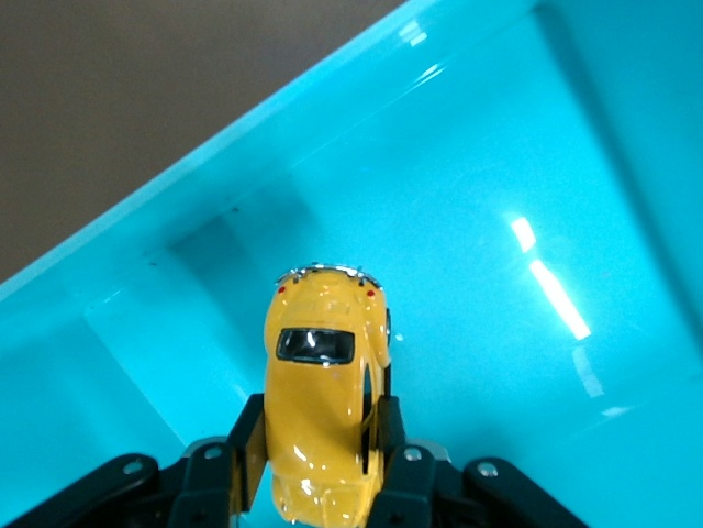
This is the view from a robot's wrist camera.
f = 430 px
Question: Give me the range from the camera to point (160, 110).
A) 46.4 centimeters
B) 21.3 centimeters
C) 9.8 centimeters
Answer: B

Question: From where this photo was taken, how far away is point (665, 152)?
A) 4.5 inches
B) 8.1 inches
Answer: B

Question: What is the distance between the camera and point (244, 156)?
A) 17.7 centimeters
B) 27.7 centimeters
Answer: A

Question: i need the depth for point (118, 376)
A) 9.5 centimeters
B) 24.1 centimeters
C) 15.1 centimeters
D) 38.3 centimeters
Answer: B

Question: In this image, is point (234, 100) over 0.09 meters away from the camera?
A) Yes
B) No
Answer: A

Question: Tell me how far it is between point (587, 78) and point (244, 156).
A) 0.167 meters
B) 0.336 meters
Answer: A

